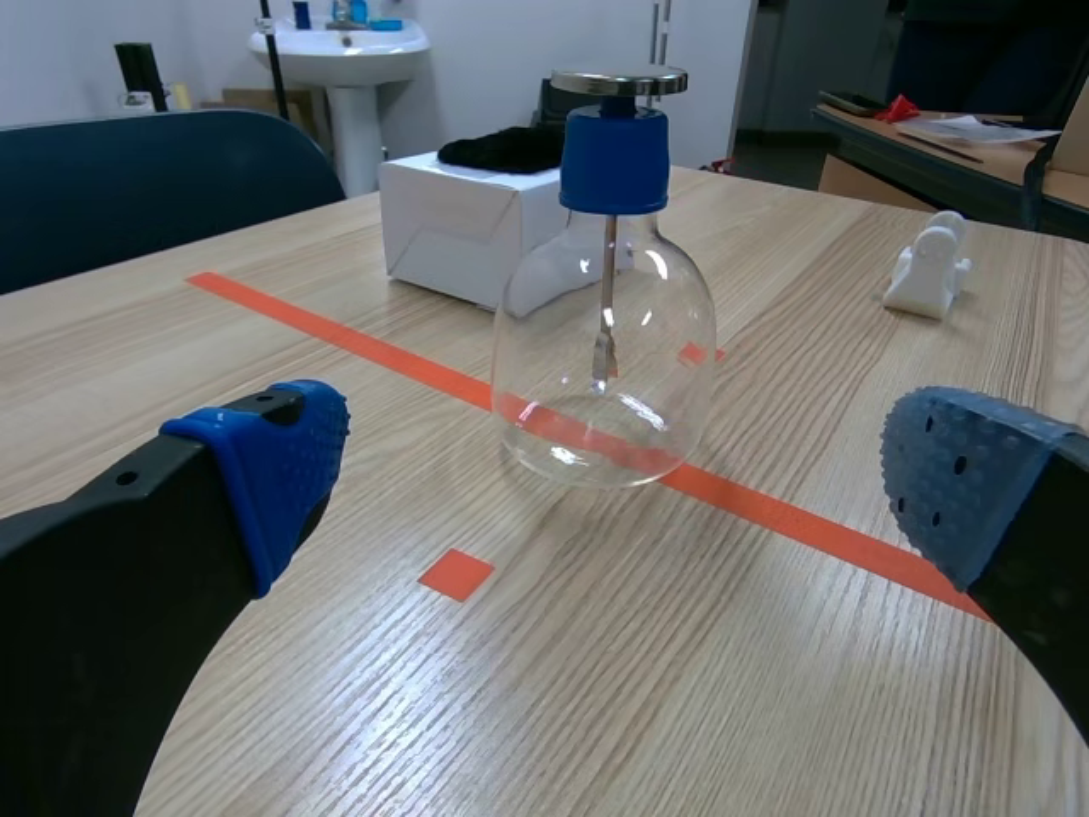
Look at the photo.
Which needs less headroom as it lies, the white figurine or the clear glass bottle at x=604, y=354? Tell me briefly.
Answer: The one that's less tall is the white figurine.
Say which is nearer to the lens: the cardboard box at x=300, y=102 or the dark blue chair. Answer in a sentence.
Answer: Looking at the cardboard box at x=300, y=102 and the dark blue chair, the camera sits closer to the dark blue chair.
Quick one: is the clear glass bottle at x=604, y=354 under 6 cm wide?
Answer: no
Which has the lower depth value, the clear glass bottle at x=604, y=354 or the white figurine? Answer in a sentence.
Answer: Depth-wise, of the clear glass bottle at x=604, y=354 and the white figurine, the nearer is the clear glass bottle.
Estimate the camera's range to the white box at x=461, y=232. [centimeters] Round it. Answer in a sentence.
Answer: From the viewpoint of this photo, the white box at x=461, y=232 is 41 cm away.
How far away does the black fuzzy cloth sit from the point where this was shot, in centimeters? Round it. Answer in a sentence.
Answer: The scene depth at the black fuzzy cloth is 42 cm.
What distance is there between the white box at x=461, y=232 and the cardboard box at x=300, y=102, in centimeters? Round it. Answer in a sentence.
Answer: Taking depth into account, the white box at x=461, y=232 and the cardboard box at x=300, y=102 are 220 cm apart.
